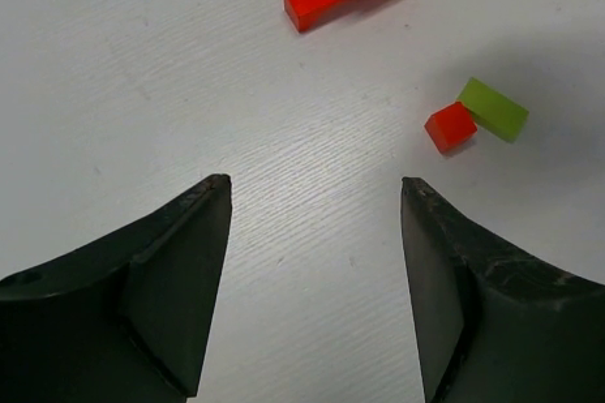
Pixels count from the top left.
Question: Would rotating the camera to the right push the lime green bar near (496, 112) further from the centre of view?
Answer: no

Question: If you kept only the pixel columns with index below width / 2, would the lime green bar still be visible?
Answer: no

